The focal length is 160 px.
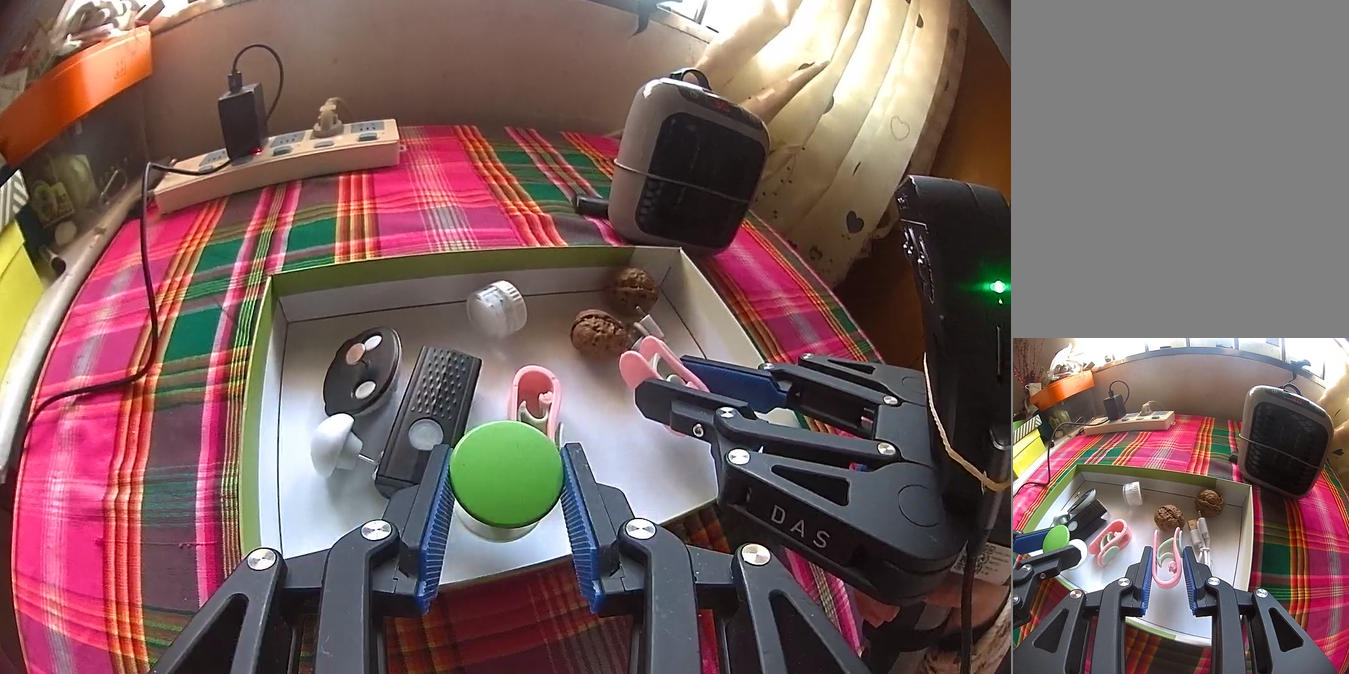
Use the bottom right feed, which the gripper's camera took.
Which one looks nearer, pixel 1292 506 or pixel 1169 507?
pixel 1169 507

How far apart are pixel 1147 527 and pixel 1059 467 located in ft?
0.887

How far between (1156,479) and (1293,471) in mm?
165

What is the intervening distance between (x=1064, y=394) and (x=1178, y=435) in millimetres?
413

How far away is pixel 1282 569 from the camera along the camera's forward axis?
12.7 centimetres

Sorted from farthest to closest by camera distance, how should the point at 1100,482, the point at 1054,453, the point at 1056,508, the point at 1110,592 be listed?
the point at 1054,453 → the point at 1100,482 → the point at 1056,508 → the point at 1110,592

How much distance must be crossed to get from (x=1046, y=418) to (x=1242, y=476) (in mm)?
690

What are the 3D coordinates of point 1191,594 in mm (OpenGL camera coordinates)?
(6, -45, -73)

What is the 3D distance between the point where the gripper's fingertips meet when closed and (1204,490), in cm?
7.1

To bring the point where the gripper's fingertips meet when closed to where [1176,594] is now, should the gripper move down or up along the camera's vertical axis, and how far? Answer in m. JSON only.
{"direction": "down", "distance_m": 0.033}

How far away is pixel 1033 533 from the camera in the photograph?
0.093 metres

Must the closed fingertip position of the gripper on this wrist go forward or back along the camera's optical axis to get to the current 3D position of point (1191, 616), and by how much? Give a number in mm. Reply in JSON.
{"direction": "back", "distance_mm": 21}

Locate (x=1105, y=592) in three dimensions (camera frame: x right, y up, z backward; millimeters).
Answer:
(-36, -43, -63)

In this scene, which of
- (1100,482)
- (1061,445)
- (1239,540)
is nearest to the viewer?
(1239,540)

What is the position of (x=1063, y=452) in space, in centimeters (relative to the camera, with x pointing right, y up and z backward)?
(-30.3, 14.6, -31.6)

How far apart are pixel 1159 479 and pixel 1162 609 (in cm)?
13.4

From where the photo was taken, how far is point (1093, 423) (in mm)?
364

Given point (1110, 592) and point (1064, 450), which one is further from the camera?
point (1064, 450)

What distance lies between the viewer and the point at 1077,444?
336 mm

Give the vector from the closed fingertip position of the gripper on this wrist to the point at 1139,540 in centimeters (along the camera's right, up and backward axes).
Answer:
(-3.0, 0.7, -2.6)

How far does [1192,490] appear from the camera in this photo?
17.8cm

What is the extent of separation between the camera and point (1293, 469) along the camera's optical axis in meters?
0.150

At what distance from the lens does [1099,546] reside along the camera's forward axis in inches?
5.46

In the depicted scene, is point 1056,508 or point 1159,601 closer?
point 1159,601

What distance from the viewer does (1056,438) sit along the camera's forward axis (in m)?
0.409

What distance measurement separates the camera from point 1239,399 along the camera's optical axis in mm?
356

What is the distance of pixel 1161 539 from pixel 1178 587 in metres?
0.050
